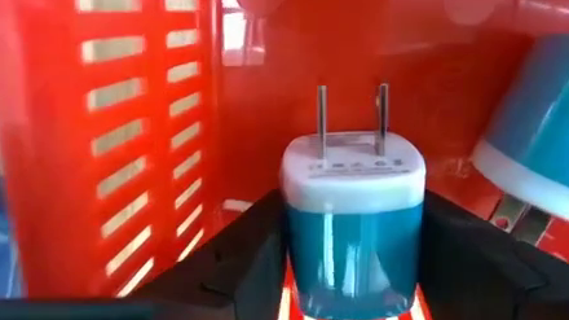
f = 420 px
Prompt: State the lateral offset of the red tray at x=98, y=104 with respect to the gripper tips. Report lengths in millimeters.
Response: Roughly 45 mm to the left.

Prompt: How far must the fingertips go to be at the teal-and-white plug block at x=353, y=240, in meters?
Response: Distance is 0.020 m.

